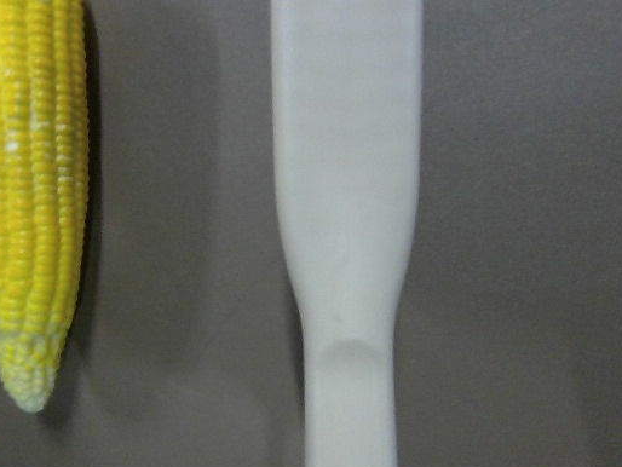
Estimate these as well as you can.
Of the two, the corn located at (x=19, y=171) and the brush located at (x=345, y=183), which one is farther back? -> The corn sits farther back.
Looking from the camera, how much further away is the point at (x=265, y=393) than the point at (x=310, y=434)? [cm] -> Looks like 10.3 centimeters.
From the camera, how far is the point at (x=407, y=345)? [cm] -> About 21.9 centimeters from the camera.
Which is at less depth: the point at (x=185, y=224) or the point at (x=375, y=149)? -> The point at (x=375, y=149).
Is the camera more than 30 centimeters away from the point at (x=294, y=431)? -> no
Where along the depth axis is the point at (x=99, y=422), counting from the camera? [cm] -> 24.3 centimeters or so.
Straight-line distance, the corn located at (x=19, y=171) to the brush located at (x=345, y=183)? [cm] -> Somewhere around 14.5 centimeters.
